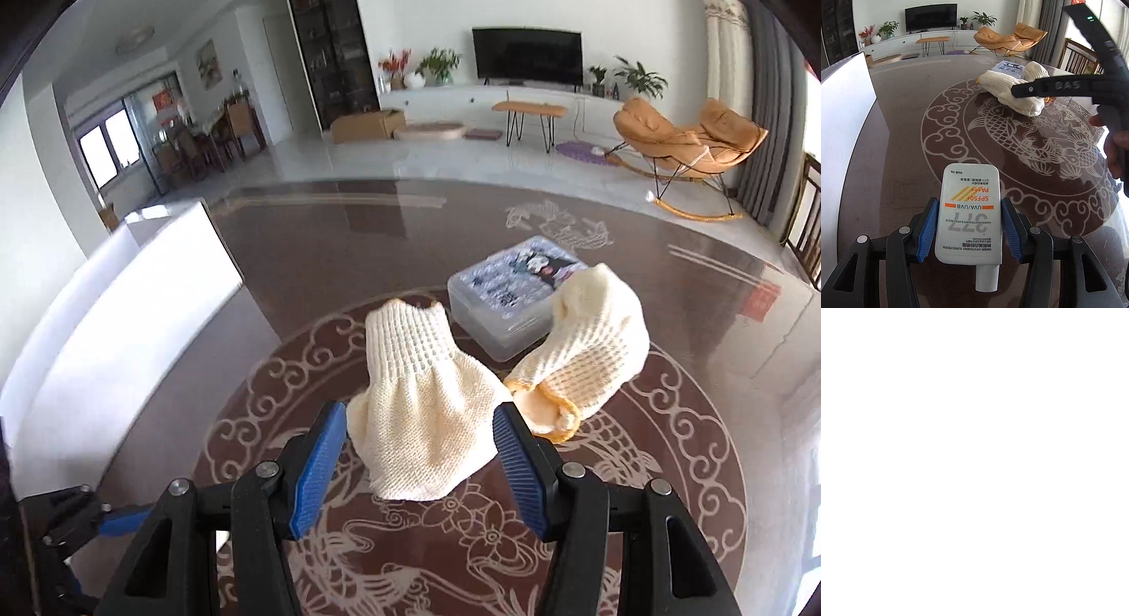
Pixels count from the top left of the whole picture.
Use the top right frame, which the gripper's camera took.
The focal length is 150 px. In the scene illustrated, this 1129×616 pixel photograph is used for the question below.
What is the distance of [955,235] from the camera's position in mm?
92

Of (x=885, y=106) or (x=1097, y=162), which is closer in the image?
(x=1097, y=162)

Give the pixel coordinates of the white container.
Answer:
(826, 131)

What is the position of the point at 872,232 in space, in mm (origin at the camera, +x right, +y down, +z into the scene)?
(-93, 71, 98)

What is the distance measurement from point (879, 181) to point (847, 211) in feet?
0.170

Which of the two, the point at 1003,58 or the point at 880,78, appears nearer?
the point at 880,78

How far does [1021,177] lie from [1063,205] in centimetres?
5.8

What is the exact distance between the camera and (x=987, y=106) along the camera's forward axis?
0.728 ft

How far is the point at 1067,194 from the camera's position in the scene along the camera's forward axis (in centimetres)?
14.2

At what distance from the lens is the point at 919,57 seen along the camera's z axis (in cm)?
191.4

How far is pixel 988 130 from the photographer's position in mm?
189

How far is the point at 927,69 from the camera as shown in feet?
1.029

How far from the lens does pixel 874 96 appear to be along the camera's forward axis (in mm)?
215

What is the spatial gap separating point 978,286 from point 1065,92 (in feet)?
0.552

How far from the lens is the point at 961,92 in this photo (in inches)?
9.65

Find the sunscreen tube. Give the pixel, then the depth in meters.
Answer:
(969, 213), 0.103 meters

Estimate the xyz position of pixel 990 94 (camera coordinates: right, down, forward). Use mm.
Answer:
(28, -104, 247)

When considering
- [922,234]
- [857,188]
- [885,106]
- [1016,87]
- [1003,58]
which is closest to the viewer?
[922,234]

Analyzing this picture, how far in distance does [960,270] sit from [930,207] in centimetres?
5.9

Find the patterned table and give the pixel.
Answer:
(904, 131)
